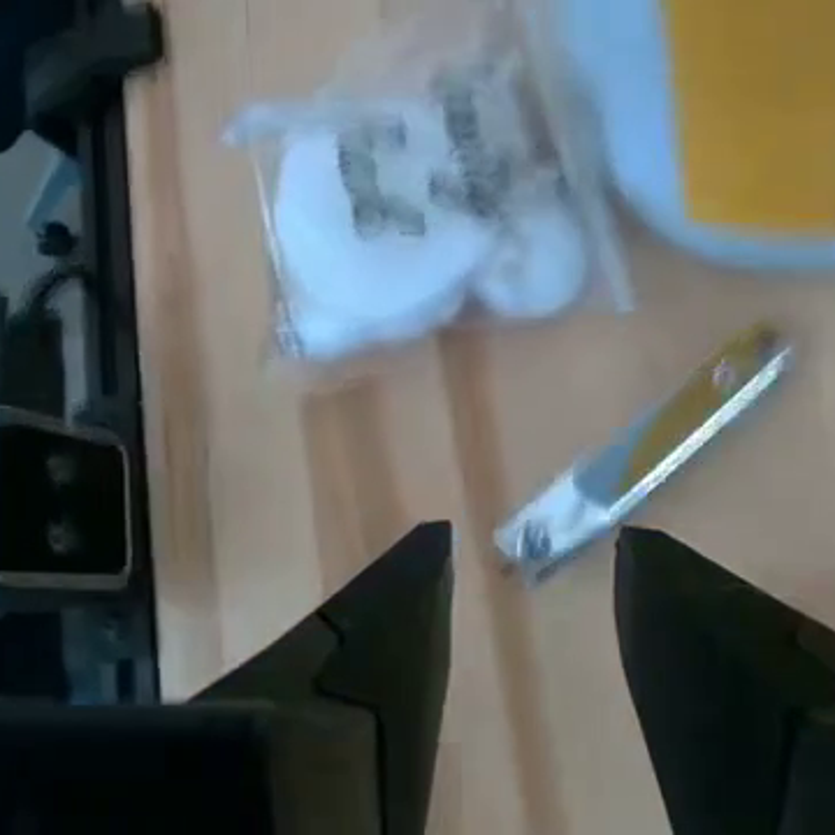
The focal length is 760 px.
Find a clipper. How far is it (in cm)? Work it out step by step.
Position in the image: (643, 453)
Opposite edges: (512, 564), (781, 336)
Apparent size = sqrt((781 - 512)^2 + (564 - 336)^2) = 353 px
Physical size ≈ 8.1 cm
Depth = focal length * physical size / apparent size = 760 * 8.1 / 353 = 17.4 cm
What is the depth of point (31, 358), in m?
0.215
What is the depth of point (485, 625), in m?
0.182
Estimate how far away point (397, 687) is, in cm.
6.6
